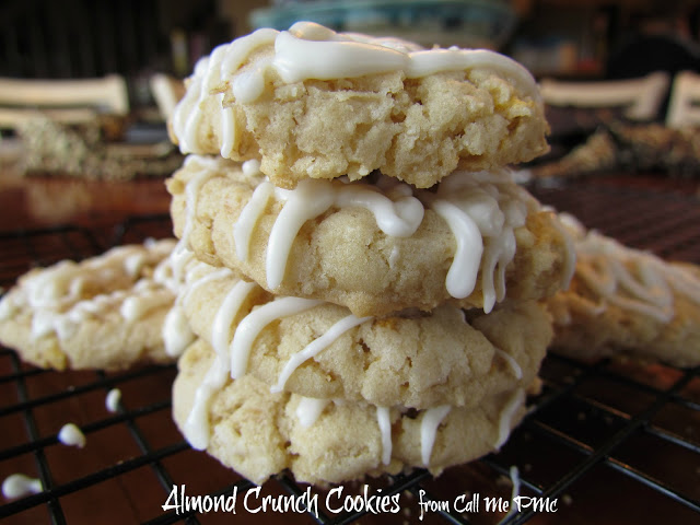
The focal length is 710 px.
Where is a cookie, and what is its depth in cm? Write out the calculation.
Position in the image: (374, 237)
Edges: (171, 211), (571, 257)
Apparent size = sqrt((571 - 171)**2 + (257 - 211)**2) = 403 px
Actual size ~ 7.1 cm
Depth = focal length * actual size / apparent size = 710 * 7.1 / 403 = 12.5 cm
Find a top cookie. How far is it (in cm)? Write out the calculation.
Position in the image: (360, 107)
Edges: (183, 101), (540, 114)
Apparent size = sqrt((540 - 183)**2 + (114 - 101)**2) = 357 px
Actual size ~ 5.9 cm
Depth = focal length * actual size / apparent size = 710 * 5.9 / 357 = 11.7 cm
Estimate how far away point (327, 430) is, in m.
0.139
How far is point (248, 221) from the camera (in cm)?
12.5
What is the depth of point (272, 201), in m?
0.129
